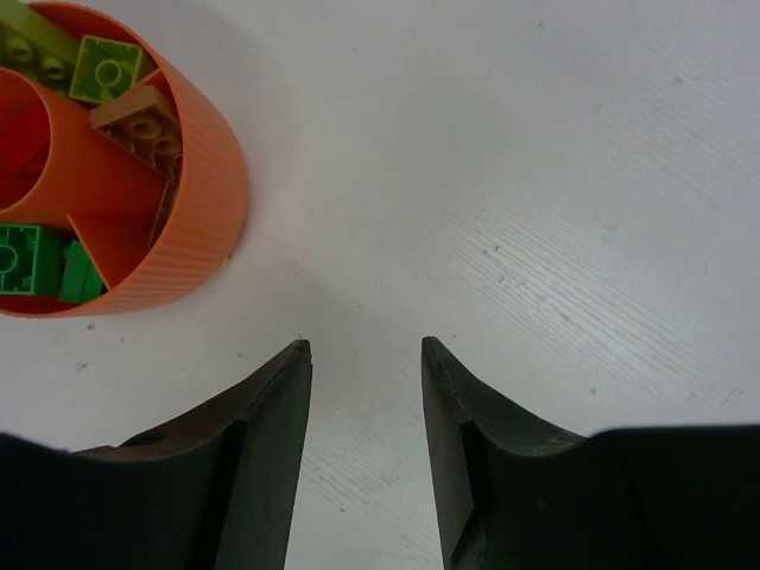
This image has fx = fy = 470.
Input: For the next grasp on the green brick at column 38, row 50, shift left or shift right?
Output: left
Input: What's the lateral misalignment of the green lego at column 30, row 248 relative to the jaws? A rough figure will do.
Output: left 159 mm
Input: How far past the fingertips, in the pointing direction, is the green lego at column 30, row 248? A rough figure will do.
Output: 74 mm
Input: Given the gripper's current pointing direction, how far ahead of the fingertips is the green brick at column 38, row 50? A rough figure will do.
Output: 142 mm
